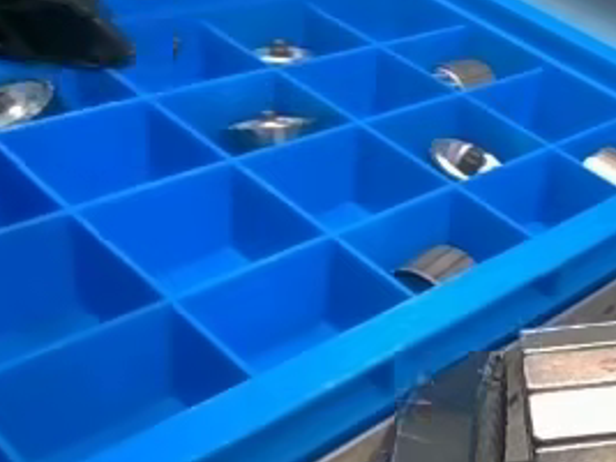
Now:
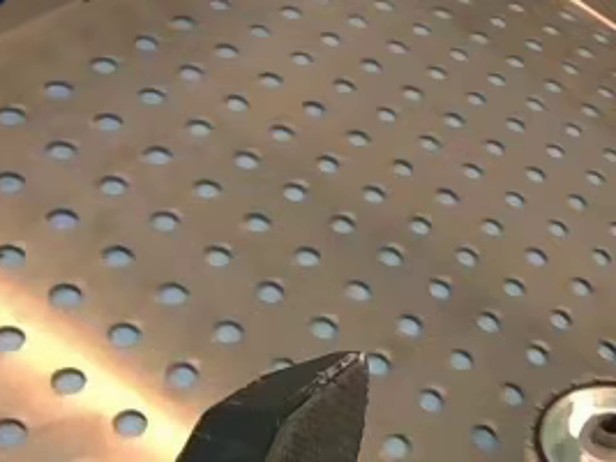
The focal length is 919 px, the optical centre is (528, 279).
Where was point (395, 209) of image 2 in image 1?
out of view
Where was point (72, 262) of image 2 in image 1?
out of view
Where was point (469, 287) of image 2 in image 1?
out of view
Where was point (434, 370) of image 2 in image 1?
out of view
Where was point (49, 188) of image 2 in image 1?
out of view
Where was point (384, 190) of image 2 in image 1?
out of view
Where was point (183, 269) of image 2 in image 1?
out of view
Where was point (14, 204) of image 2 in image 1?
out of view
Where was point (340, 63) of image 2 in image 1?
out of view
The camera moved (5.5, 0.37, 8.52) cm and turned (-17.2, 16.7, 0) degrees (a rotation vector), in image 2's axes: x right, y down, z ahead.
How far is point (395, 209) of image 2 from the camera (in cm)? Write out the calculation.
Same point in image 1: out of view, so can't triangulate
Depth ≈ 26.1 cm
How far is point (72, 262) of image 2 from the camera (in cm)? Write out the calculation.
Same point in image 1: out of view, so can't triangulate
Depth ≈ 21.0 cm
